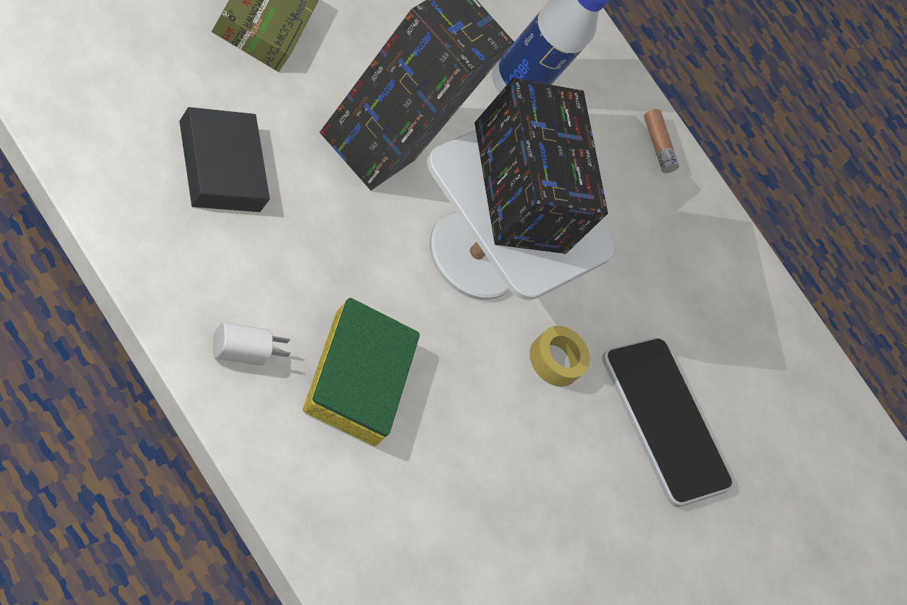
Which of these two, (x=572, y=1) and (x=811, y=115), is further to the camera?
(x=811, y=115)

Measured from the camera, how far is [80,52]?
1573 mm

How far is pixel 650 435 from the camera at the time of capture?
1.655 m

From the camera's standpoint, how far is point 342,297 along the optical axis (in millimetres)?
1580

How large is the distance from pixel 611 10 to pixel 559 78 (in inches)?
47.23

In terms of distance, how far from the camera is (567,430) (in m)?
1.625

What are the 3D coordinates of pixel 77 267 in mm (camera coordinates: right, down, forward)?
(-309, -29, 1500)

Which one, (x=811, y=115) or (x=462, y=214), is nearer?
(x=462, y=214)

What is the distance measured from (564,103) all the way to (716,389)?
33.9 cm

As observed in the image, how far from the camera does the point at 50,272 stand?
89.87 inches

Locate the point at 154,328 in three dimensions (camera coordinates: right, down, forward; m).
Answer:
(-0.242, 0.021, 1.479)

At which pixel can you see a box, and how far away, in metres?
(414, 86), 1.547 metres

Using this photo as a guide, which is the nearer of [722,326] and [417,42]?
[417,42]

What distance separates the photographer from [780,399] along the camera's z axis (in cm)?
176.3

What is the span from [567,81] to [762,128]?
4.137 ft

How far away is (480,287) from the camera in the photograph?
164.4 centimetres

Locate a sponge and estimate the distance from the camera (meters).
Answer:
(361, 372), 1.519 meters

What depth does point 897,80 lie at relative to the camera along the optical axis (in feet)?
10.678

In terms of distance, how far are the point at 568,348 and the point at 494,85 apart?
28.9cm
